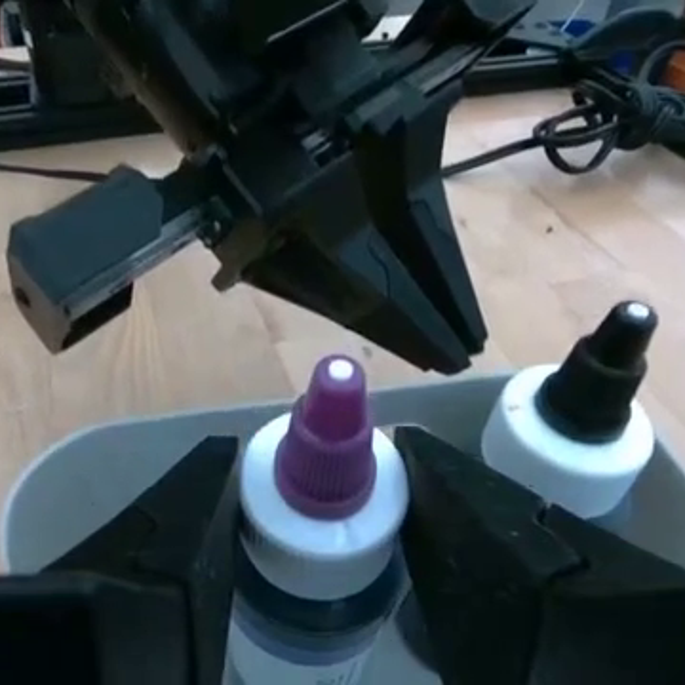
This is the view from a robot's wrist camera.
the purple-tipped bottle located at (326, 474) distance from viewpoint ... 8.8 cm
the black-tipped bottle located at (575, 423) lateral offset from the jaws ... right 4.5 cm
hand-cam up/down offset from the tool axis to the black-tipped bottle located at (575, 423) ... up 0.5 cm
